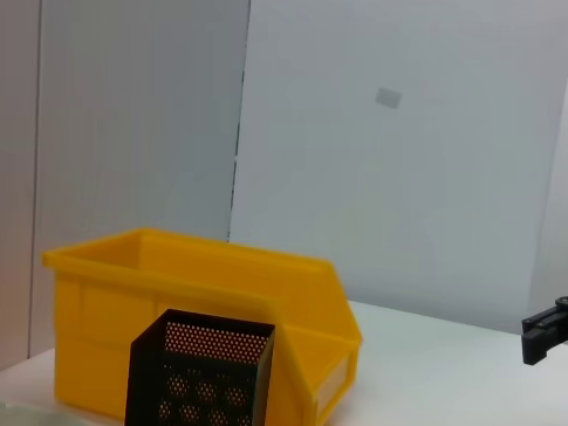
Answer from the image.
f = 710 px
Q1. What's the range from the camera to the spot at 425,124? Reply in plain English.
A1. In this image, the depth of the spot at 425,124 is roughly 91 centimeters.

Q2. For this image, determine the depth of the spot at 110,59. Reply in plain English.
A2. The distance from the camera to the spot at 110,59 is 68 centimeters.

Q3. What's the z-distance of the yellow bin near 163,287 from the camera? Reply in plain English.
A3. The distance from the camera to the yellow bin near 163,287 is 49 centimeters.

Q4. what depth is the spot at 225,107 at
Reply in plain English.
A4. By my estimate, the spot at 225,107 is 93 centimeters from the camera.

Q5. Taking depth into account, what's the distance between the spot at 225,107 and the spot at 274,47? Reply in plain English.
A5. A straight line from the spot at 225,107 to the spot at 274,47 would be 11 centimeters long.

